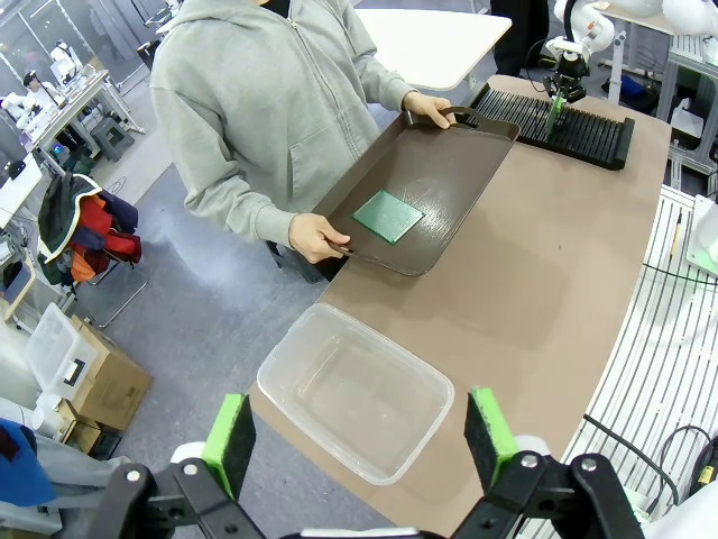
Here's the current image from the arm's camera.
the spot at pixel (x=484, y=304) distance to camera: 30.5 inches
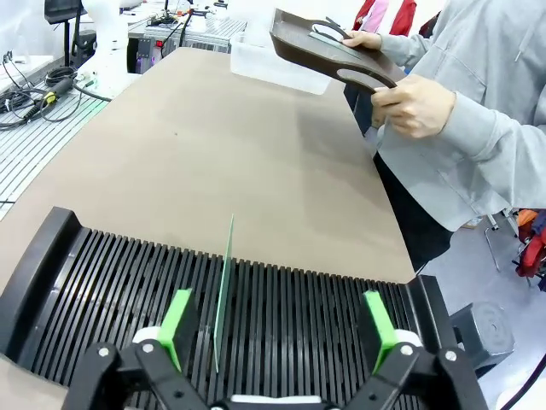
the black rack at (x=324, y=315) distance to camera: 12.1 inches
